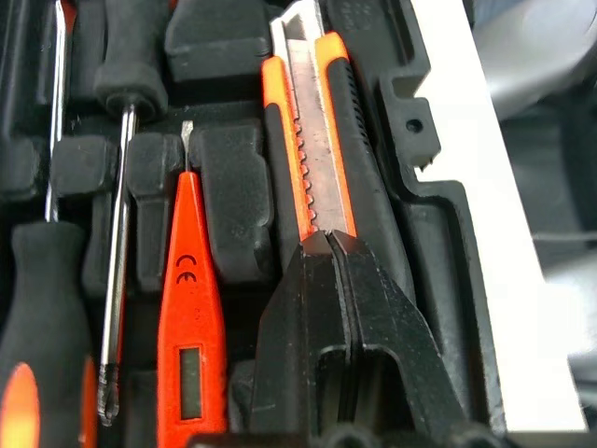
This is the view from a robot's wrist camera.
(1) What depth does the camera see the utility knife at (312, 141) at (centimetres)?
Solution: 11.5 cm
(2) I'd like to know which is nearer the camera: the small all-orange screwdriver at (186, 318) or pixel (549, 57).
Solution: the small all-orange screwdriver at (186, 318)
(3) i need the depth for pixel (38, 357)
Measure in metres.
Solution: 0.095 m
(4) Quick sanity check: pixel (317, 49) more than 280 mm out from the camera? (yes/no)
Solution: no
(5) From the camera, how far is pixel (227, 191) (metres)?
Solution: 0.109 m
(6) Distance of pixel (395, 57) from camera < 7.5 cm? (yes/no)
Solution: no
